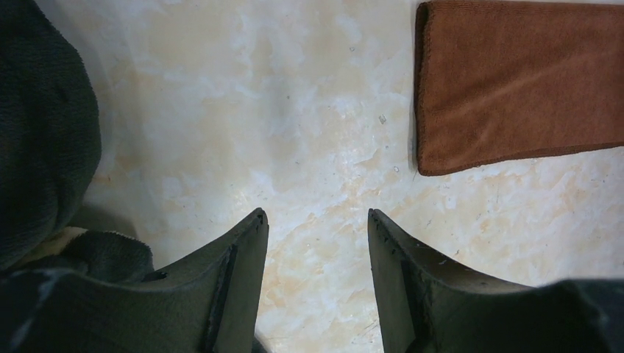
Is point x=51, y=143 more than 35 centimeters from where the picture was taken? nope
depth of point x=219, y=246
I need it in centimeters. 9.8 centimeters
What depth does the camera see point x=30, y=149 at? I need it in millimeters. 141 millimeters
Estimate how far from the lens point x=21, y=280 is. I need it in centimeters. 3.4 centimeters
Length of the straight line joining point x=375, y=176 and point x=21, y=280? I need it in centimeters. 25.8 centimeters
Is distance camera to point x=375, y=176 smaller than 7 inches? nope
